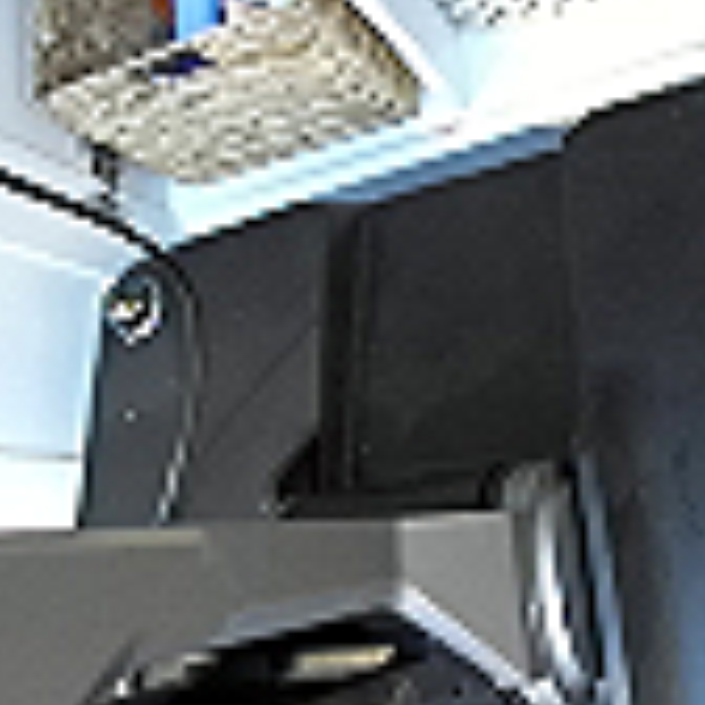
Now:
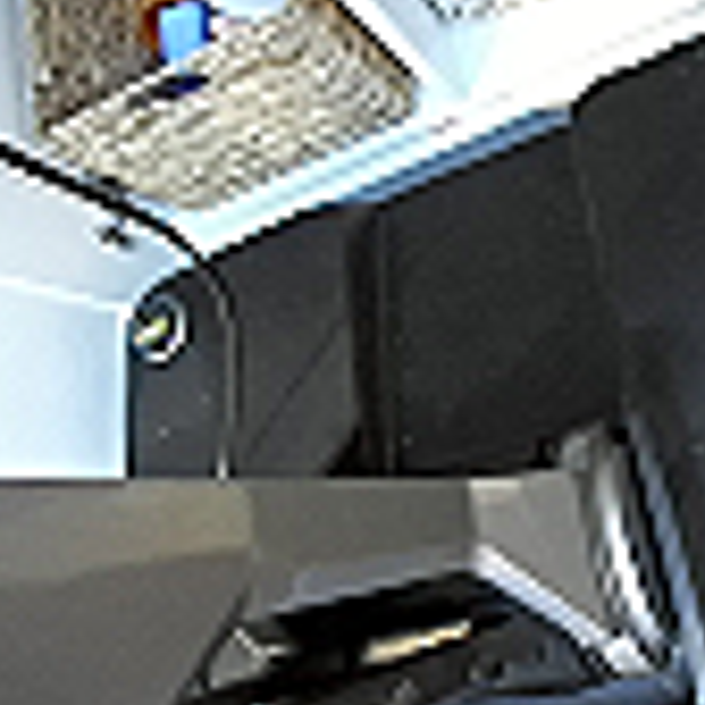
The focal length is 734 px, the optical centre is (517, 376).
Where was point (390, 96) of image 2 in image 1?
[391, 97]
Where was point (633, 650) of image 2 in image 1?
[551, 691]
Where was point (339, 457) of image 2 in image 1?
[297, 458]
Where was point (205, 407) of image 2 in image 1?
[171, 392]
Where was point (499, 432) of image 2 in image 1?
[457, 451]
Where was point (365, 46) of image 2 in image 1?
[373, 44]
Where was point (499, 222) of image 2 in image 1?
[482, 240]
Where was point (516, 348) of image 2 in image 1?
[483, 369]
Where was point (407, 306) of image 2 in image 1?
[382, 313]
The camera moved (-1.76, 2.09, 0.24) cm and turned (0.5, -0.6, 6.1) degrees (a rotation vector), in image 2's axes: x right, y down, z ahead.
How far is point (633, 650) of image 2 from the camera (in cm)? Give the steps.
Match in image 1: (551, 691)
Lens distortion: small
With the camera's turn undone = (551, 691) rotated by (-0.5, 0.6, -6.1) degrees = (593, 693)
Disparity in y = 693 - 650 = 43 px
Pixels from centre = 693 - 376 = 317 px
Depth = (focal length * move down - pixels from centre * move ahead) / disparity = (734 * 2.09 - 317 * 0.24) / 43 = (1534.06 - 76.08) / 43 = 1457.98 / 43 = 33.9 cm
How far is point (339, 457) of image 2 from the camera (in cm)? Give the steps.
Match in image 1: (297, 458)
Lens distortion: small
With the camera's turn undone = (297, 458) rotated by (-0.5, 0.6, -6.1) degrees = (315, 487)
Disparity in y = 487 - 457 = 30 px
Pixels from centre = 487 - 376 = 111 px
Depth = (focal length * move down - pixels from centre * move ahead) / disparity = (734 * 2.09 - 111 * 0.24) / 30 = (1534.06 - 26.64) / 30 = 1507.42 / 30 = 50.2 cm
